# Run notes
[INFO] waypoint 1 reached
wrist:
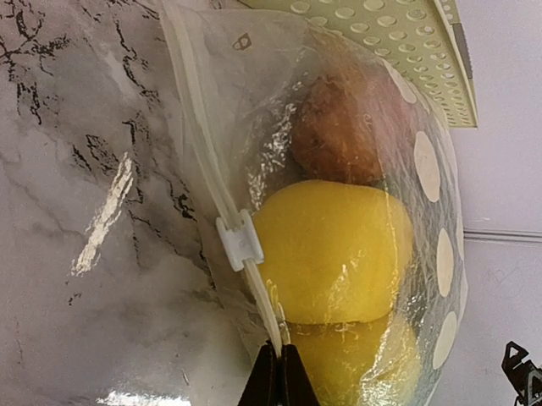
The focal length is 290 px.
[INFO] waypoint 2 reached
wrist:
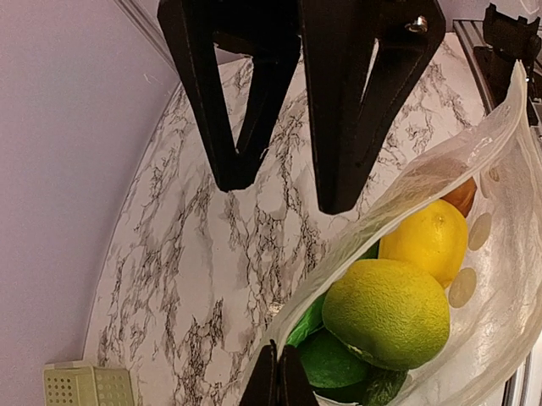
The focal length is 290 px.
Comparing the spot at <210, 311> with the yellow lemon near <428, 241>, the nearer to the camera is the yellow lemon near <428, 241>.
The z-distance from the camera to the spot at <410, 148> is 37.6 cm.
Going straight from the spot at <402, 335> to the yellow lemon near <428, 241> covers 6.1 cm.
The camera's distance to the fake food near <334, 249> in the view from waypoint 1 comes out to 8.4 cm.
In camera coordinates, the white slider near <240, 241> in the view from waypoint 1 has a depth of 8.1 cm.
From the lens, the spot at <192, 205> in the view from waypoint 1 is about 10.4 cm away.
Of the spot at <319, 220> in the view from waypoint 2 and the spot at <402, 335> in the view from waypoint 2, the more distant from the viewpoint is the spot at <319, 220> in the view from waypoint 2.
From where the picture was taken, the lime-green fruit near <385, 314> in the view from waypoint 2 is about 12.2 cm away.
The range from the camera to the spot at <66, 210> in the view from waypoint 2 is 47.4 cm.
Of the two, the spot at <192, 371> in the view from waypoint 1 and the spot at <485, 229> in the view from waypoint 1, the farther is the spot at <485, 229> in the view from waypoint 1.
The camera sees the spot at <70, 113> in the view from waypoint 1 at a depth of 6.9 cm.
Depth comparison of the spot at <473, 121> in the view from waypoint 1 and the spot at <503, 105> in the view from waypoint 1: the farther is the spot at <503, 105> in the view from waypoint 1.
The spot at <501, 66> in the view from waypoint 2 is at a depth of 30.6 cm.
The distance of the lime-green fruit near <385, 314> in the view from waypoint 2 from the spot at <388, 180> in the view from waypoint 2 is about 28.1 cm.
